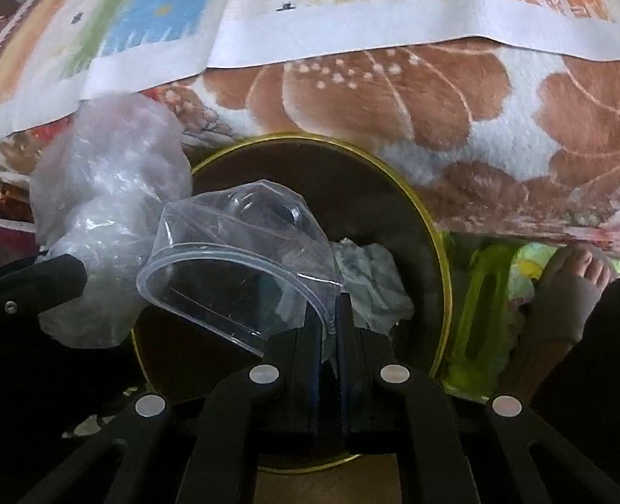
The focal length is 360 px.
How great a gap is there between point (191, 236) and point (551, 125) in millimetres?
210

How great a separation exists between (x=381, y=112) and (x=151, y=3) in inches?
10.54

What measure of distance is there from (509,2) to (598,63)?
69 mm

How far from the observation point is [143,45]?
0.838ft

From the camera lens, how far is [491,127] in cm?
19.5

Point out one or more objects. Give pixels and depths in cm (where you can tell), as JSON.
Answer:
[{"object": "clear plastic cup", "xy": [240, 256]}, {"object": "bin", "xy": [438, 256], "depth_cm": 20.7}]

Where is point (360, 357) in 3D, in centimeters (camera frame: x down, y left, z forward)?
(2.7, -1.3, 9.1)

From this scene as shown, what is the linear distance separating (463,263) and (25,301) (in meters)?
0.688

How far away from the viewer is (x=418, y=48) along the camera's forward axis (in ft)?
0.591

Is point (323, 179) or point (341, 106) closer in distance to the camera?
point (341, 106)

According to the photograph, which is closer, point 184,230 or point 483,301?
point 184,230

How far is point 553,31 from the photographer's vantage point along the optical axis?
15.4cm

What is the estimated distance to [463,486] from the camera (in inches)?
1.87

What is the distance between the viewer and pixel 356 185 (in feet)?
0.916

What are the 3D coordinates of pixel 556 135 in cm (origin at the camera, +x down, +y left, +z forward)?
(-6.9, -15.4, 18.1)

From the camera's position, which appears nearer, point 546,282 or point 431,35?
point 431,35

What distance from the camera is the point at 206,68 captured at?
0.748ft

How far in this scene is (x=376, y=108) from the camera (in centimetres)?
21.2
